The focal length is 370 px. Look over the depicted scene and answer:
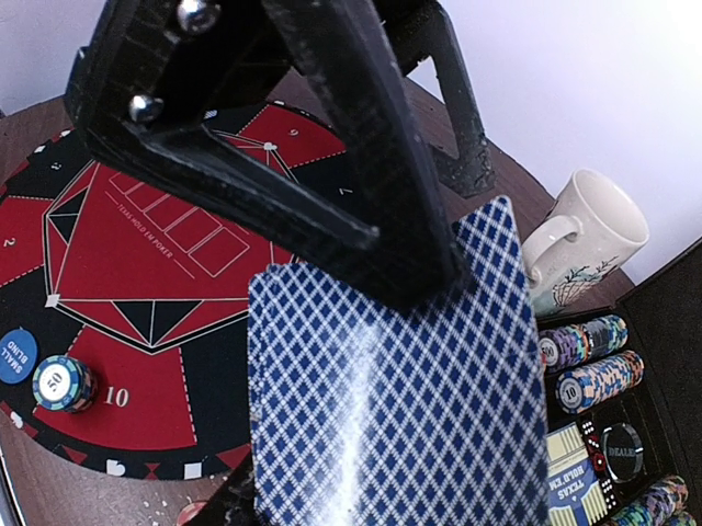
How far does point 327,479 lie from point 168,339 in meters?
0.241

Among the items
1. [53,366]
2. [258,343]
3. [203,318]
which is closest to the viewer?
[258,343]

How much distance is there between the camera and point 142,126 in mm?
62

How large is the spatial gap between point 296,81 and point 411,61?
461 millimetres

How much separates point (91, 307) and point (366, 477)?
0.294 metres

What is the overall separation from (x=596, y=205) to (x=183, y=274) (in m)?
0.386

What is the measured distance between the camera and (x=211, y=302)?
287mm

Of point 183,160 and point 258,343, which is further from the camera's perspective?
point 258,343

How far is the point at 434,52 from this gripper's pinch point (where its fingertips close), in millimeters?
142

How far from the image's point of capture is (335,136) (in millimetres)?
456

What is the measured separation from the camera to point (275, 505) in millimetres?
64

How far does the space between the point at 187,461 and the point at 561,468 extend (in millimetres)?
280

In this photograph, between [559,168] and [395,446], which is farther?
[559,168]

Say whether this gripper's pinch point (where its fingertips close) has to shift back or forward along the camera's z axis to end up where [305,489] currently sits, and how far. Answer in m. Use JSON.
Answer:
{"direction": "back", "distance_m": 0.028}

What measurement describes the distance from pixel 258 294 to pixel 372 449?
0.047 m

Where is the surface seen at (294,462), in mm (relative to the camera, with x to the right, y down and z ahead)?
(-13, 42, 68)

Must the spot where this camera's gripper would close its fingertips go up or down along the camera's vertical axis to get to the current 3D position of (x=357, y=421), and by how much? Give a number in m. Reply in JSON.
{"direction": "up", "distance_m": 0.023}

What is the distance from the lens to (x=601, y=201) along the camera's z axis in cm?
30.4

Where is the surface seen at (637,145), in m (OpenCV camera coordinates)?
(0.371, -0.151, 0.377)

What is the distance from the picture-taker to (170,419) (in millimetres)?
224

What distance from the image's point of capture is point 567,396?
0.912 feet

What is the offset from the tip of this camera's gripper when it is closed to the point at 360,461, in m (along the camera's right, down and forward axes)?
(-0.001, -0.016, -0.027)

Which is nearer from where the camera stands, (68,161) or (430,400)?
(430,400)

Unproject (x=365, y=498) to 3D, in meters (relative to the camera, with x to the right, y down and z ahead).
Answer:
(0.002, 0.045, 0.061)

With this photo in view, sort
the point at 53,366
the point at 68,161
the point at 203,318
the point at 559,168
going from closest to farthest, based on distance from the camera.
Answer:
the point at 53,366 < the point at 203,318 < the point at 68,161 < the point at 559,168

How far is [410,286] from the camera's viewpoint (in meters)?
0.067

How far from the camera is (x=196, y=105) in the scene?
6.8 cm
